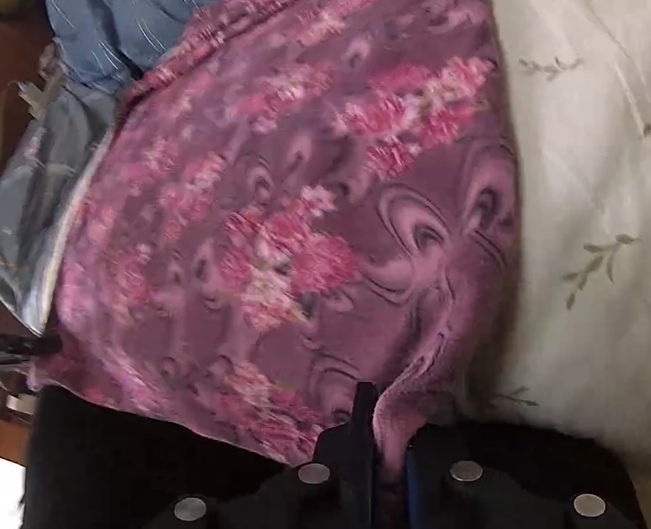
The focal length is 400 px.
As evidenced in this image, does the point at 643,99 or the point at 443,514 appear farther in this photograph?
the point at 643,99

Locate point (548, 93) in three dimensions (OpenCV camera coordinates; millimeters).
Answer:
(98, -80, 150)

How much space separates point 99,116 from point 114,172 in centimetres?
28.3

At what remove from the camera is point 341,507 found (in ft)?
0.239

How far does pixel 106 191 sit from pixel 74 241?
8.7 centimetres

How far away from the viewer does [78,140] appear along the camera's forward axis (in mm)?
621

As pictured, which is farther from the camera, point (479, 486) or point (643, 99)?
point (643, 99)

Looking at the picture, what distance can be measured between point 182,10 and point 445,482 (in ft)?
2.296

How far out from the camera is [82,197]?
53.2 centimetres

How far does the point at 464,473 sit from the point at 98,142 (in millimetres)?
755

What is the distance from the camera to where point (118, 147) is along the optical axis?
1.679 feet

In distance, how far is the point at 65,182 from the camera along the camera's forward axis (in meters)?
0.598

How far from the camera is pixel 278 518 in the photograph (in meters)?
0.065

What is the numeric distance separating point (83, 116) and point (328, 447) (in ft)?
2.610

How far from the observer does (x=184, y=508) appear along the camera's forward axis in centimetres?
6.7

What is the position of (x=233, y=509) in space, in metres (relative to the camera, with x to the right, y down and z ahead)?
(-0.021, 0.050, 0.072)

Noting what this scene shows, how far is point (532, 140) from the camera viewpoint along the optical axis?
5.93 inches

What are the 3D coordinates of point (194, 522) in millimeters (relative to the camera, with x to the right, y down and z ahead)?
(-27, 49, 64)

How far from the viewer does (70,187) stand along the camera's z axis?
0.597m
